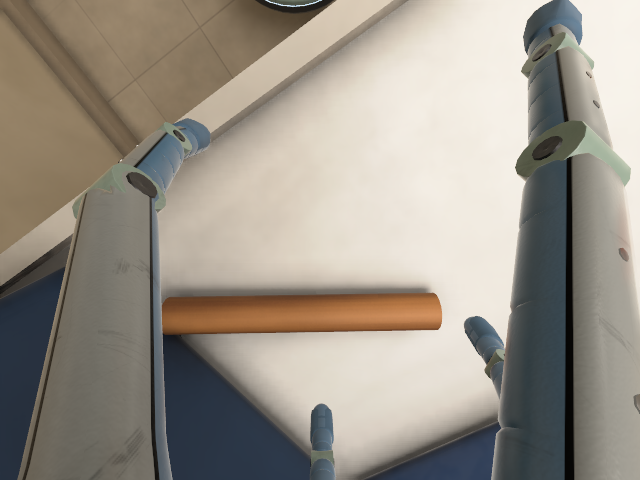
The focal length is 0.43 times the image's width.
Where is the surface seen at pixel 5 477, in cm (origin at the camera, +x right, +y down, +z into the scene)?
(-15.9, 12.0, 14.7)

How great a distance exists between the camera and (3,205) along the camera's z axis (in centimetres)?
60.8

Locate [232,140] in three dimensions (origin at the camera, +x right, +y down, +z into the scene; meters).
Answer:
(-0.075, -0.085, 0.250)

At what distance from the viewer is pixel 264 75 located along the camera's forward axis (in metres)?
0.207

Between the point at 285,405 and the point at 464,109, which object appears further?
the point at 285,405

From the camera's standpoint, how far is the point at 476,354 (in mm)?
326

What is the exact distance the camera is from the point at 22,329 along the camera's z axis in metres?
0.189

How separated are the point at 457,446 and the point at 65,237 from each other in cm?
46.2

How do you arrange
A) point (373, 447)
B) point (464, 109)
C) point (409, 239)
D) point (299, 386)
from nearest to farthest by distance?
1. point (464, 109)
2. point (409, 239)
3. point (299, 386)
4. point (373, 447)

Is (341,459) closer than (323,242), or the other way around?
(323,242)

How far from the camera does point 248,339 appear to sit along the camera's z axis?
0.316 metres

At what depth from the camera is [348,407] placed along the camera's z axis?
1.145 feet

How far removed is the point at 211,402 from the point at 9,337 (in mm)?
163

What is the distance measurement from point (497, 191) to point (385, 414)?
0.929ft

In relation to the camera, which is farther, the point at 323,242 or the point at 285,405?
the point at 285,405

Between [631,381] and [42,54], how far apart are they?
1453 millimetres

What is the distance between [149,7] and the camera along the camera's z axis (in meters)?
0.986

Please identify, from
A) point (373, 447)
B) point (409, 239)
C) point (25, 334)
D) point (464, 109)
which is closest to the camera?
point (25, 334)

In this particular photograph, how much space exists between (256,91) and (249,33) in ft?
3.376

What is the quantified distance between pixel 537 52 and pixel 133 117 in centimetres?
133.1

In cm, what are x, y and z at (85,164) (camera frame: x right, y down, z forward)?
(-70.3, -22.6, 87.2)

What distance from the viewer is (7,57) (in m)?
0.827

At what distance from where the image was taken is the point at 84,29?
1.004 metres
